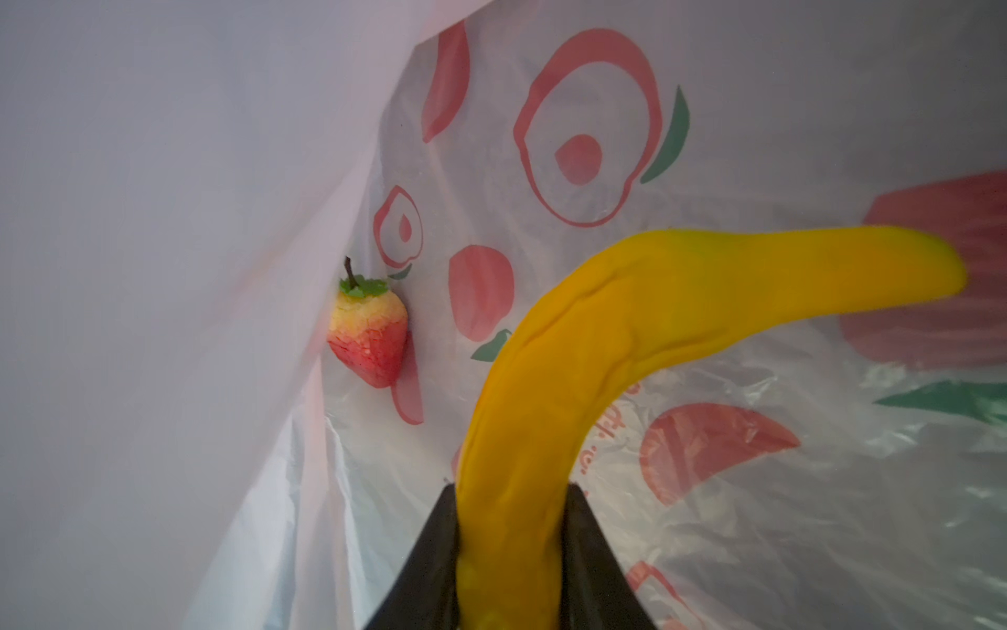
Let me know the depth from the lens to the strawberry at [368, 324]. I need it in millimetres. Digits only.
209
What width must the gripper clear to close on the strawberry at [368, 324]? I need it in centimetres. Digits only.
4.5
